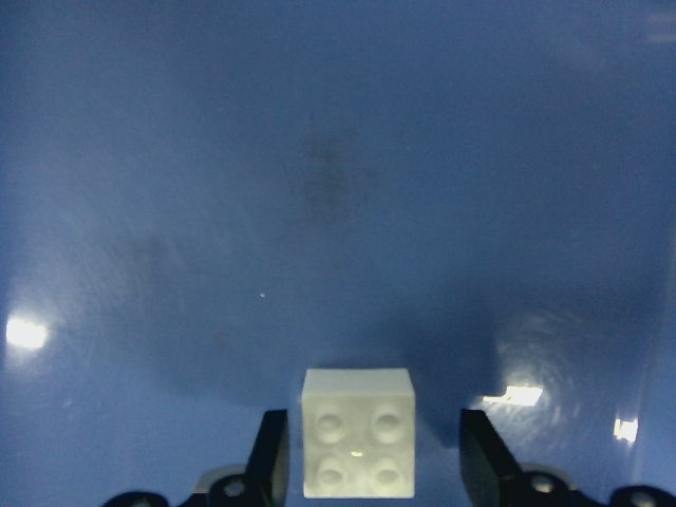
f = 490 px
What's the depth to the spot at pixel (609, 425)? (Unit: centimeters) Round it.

The depth is 16cm.

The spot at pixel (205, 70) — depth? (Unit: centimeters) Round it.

Its depth is about 15cm.

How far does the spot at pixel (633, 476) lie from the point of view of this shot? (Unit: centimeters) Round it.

Looks like 16cm.

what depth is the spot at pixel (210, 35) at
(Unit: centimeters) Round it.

About 15cm.

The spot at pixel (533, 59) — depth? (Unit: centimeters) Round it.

About 14cm from the camera.

